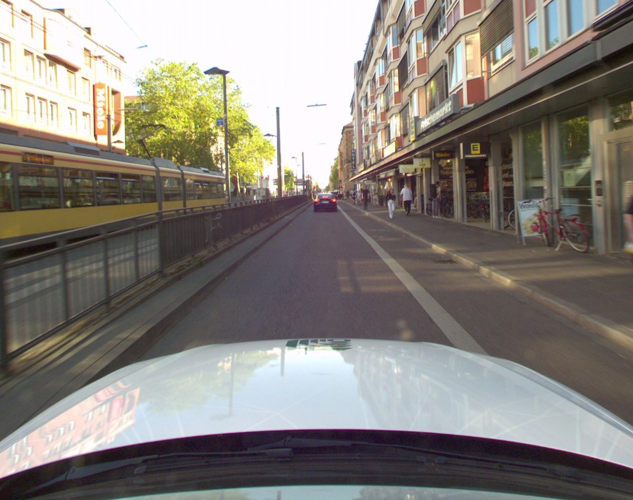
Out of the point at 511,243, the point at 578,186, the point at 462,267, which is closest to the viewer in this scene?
the point at 462,267

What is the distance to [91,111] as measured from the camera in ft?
120

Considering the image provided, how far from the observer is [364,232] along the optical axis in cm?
1592

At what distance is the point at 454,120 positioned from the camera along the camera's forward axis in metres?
13.4

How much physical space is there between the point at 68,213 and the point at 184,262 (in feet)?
26.1

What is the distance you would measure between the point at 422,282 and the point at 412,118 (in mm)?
16660

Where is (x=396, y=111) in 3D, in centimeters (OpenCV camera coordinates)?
(546, -920, 2579)

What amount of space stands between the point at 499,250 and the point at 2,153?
1252 cm

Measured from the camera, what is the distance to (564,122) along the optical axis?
10.4m

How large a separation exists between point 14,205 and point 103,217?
4120mm

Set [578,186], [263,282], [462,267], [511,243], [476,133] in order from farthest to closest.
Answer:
[476,133] > [511,243] > [578,186] > [462,267] > [263,282]

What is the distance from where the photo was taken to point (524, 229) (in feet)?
31.3

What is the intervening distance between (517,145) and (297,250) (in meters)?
6.64

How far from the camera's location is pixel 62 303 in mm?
3737

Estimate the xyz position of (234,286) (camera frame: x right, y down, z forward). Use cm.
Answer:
(-133, 57, 657)

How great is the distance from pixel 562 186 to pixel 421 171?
12.5 meters

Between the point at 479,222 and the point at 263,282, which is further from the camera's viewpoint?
the point at 479,222

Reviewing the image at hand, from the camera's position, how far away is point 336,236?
47.4 ft

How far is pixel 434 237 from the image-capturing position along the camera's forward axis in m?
12.9

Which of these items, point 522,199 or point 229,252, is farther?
point 522,199

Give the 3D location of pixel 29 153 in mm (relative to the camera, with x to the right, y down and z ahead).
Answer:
(-7980, -2636, 10689)

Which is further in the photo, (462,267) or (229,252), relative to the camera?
(229,252)

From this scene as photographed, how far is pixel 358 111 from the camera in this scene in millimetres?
51063
